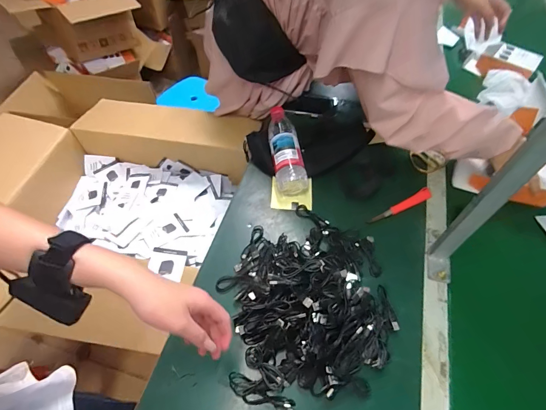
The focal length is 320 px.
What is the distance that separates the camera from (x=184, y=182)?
898 millimetres

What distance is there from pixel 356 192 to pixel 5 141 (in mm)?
868

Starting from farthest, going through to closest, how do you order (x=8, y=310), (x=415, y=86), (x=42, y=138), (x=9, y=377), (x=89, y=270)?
(x=42, y=138)
(x=8, y=310)
(x=415, y=86)
(x=9, y=377)
(x=89, y=270)

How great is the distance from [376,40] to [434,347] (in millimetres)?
492

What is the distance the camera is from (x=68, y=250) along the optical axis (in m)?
0.296

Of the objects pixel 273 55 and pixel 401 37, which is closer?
pixel 401 37

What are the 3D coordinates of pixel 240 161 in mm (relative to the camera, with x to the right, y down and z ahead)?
(-89, -121, 881)

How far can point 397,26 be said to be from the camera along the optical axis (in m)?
0.470

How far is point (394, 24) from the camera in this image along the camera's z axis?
470mm

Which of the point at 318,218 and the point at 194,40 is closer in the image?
the point at 318,218

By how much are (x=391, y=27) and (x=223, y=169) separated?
21.79 inches

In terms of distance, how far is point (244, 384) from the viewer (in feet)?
1.505

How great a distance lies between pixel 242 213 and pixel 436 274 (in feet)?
1.270

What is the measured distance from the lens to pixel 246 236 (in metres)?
0.615

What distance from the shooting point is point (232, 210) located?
673 millimetres

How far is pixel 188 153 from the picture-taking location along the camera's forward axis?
0.865 m

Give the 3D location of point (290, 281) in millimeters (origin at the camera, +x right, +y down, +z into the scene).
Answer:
(28, 122, 509)

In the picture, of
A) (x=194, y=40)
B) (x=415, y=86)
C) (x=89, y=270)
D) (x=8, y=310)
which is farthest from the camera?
(x=194, y=40)

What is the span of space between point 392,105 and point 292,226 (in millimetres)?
286

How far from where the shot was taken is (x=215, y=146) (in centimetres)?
83.8

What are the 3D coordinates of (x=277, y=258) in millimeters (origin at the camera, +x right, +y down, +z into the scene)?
(8, 93, 552)

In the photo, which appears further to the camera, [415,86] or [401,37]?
[415,86]

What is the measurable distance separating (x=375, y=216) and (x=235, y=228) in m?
0.283
